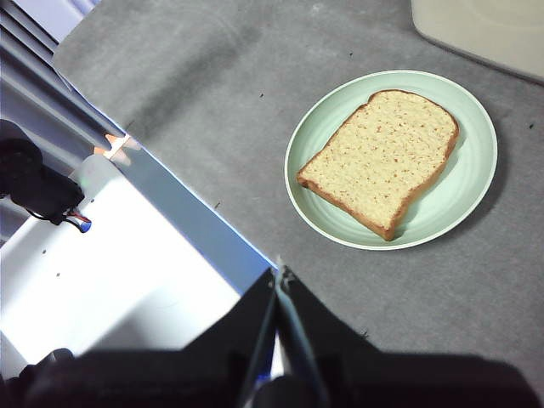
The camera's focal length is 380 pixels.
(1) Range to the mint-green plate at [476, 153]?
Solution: roughly 35.6 cm
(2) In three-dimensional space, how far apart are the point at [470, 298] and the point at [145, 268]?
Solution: roughly 34.0 cm
